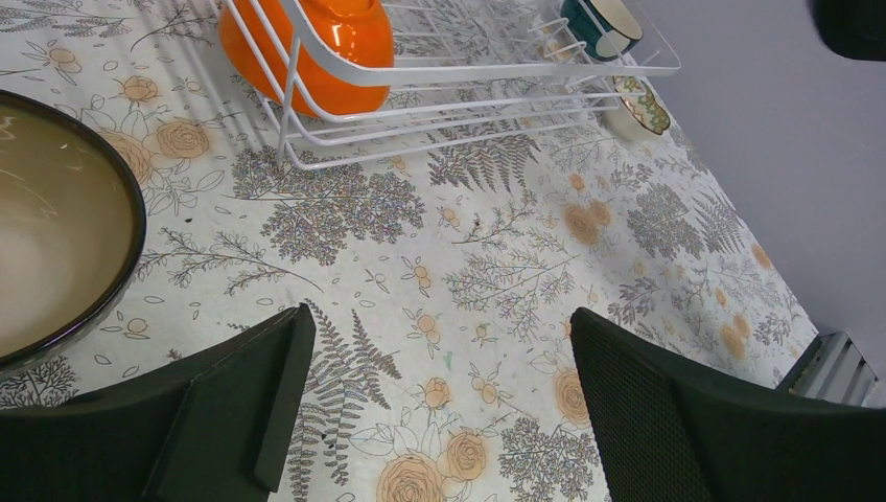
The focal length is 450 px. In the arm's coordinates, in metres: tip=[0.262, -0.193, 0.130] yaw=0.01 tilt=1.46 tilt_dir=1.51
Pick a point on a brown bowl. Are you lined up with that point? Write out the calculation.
Brown bowl: at (52, 230)
Where the gripper would land if lowered straight down: (326, 398)
Gap right in the image: about -0.136 m
Gap up in the image: about 0.048 m
Image right, in the arm's axes = (cos(yaw), sin(yaw)) = (cos(0.01), sin(0.01)) = (1.000, 0.010)
Image up, in the arm's axes = (-sin(yaw), cos(yaw)) = (-0.010, 1.000)
Move = gap right * image right + gap up * image up = -0.136 * (1.000, 0.010) + 0.048 * (-0.010, 1.000) = (-0.136, 0.047) m
Target = tip + move = (0.262, -0.193) + (-0.136, 0.047) = (0.126, -0.146) m
Distance to move = sqrt((-0.136)^2 + 0.047^2) = 0.144 m
Lined up (within 0.02 m)? 0.144 >= 0.02, so no
